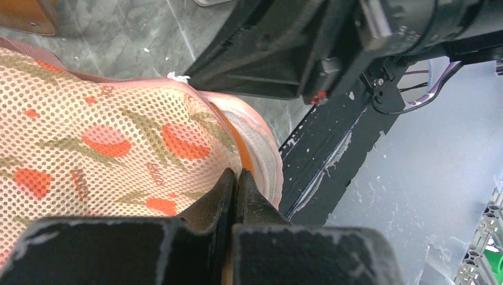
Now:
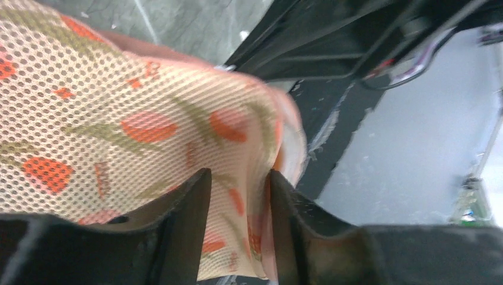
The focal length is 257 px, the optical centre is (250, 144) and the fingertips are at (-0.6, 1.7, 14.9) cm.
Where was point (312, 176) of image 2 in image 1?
[327, 191]
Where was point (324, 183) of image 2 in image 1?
[338, 199]
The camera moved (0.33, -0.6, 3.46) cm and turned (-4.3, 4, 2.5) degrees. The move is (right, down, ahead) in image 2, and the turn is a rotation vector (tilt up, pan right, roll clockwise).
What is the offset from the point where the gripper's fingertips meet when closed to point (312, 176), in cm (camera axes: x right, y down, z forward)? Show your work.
Match in image 1: (327, 191)
Lens distortion: small
Corrected for the turn = (327, 191) rotated by (4.3, -4, -2.5) degrees = (309, 168)
Parallax in y = 168 - 176 = -8 px, too small to triangulate
Estimated depth ≈ 29.7 cm
Right of the camera = (x - centre x) × depth / focal length = (312 - 250) × 29.7 / 257 = 7.2 cm
Down from the camera = (y - centre y) × depth / focal length = (176 - 144) × 29.7 / 257 = 3.7 cm
Offset = (right, down, depth) - fingertips = (7.2, 3.7, 29.7) - (-0.6, 1.7, 14.9) = (7.8, 2.0, 14.8) cm
If I closed now, would that point be between the fingertips? no
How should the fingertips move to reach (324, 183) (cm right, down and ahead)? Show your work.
Match in image 1: (338, 199)
Lens distortion: small
Corrected for the turn = (338, 199) rotated by (4.3, -4, -2.5) degrees = (319, 175)
Parallax in y = 175 - 183 = -8 px, too small to triangulate
Estimated depth ≈ 30.8 cm
Right of the camera = (x - centre x) × depth / focal length = (324 - 250) × 30.8 / 257 = 8.9 cm
Down from the camera = (y - centre y) × depth / focal length = (183 - 144) × 30.8 / 257 = 4.7 cm
Offset = (right, down, depth) - fingertips = (8.9, 4.7, 30.8) - (-0.6, 1.7, 14.9) = (9.5, 3.0, 15.9) cm
If I closed now, would that point be between the fingertips? no
